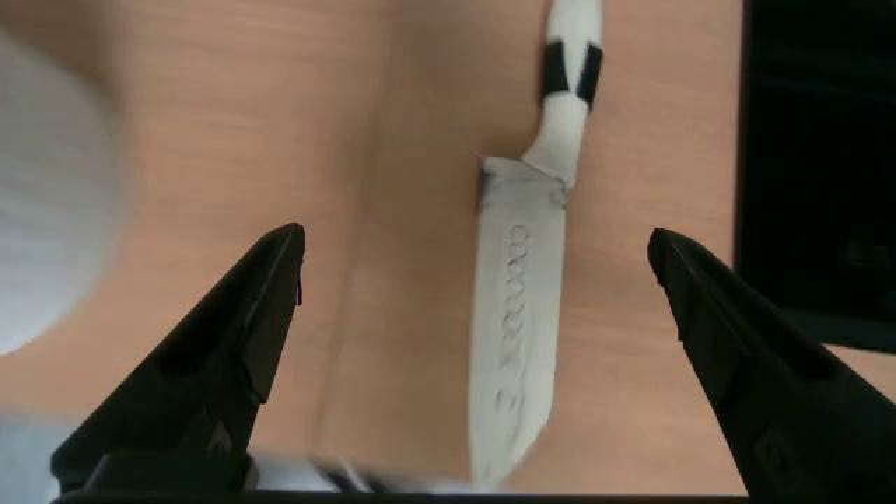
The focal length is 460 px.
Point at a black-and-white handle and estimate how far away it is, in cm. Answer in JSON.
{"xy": [574, 49], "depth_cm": 26.9}
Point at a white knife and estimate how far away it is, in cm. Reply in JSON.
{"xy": [527, 184], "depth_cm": 25.9}
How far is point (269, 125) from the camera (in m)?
0.274
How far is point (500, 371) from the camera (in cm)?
24.0
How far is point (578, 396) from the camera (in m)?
0.249
